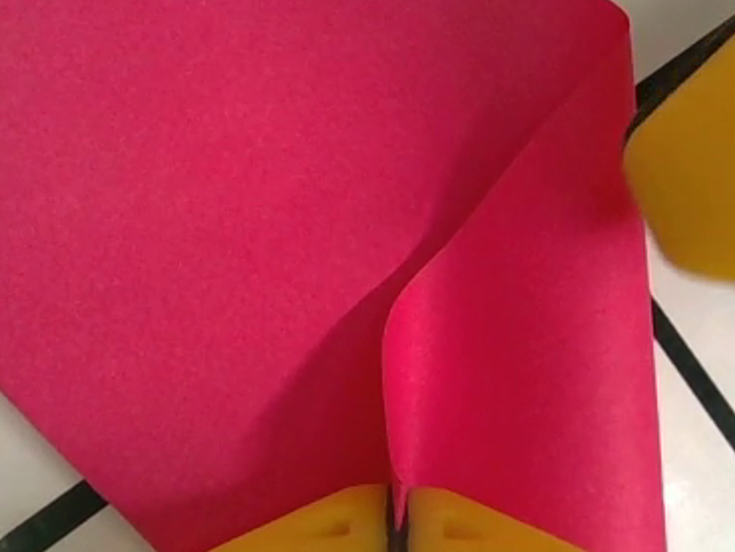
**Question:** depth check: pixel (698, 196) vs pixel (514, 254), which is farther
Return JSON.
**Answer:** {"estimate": "pixel (514, 254)"}

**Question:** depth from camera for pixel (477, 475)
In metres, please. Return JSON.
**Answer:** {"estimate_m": 0.099}

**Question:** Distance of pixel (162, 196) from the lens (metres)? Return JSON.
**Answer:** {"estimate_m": 0.098}

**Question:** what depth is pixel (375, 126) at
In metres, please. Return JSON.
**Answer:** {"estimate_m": 0.107}

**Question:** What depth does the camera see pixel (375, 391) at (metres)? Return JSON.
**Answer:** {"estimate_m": 0.100}

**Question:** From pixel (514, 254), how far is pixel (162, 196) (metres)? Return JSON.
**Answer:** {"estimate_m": 0.047}

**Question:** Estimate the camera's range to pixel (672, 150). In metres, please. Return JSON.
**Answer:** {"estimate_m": 0.074}

